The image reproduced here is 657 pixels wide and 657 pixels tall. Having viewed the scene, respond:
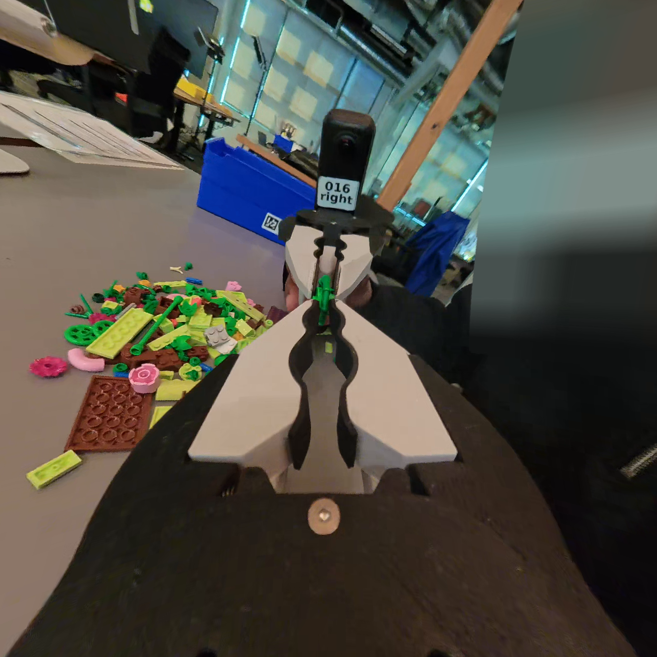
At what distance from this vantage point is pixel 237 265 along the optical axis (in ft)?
1.260

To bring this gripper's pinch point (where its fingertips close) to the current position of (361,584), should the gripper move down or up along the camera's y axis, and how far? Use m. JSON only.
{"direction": "down", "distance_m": 0.054}

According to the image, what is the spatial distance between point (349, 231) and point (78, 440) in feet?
0.760

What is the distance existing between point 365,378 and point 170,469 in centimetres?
5.5

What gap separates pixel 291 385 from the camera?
0.272 feet

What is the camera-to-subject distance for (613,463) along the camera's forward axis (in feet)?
0.729

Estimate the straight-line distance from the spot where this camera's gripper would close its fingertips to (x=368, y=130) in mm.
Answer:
167

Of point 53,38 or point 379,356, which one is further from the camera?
point 53,38

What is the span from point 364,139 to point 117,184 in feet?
1.225

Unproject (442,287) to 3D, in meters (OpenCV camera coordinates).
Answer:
(2.008, -0.719, 4.850)

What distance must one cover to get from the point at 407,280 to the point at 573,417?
7.062ft

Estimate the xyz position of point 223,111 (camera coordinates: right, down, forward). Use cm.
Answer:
(-141.6, -293.6, 373.4)

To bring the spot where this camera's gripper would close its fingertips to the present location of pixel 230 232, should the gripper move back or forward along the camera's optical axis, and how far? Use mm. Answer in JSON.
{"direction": "forward", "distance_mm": 318}

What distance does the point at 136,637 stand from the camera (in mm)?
38

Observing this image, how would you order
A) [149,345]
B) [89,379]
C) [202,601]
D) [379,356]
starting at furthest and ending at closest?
[149,345] > [89,379] > [379,356] > [202,601]

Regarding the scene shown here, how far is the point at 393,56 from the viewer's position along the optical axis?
15.795ft

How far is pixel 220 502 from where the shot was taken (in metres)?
0.052

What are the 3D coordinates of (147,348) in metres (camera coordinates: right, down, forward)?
(-0.130, 0.015, 0.198)

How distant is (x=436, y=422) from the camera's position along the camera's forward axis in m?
0.072

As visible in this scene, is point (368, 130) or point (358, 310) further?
point (358, 310)

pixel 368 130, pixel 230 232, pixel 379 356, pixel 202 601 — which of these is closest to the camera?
pixel 202 601

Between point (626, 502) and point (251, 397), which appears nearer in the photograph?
point (251, 397)

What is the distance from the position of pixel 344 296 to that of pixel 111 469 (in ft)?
0.506

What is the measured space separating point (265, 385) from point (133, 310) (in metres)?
0.185

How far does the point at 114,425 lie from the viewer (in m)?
0.150

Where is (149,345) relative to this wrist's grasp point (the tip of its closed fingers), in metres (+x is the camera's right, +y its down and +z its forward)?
(-0.128, 0.026, 0.045)

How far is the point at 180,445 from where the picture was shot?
0.217 ft
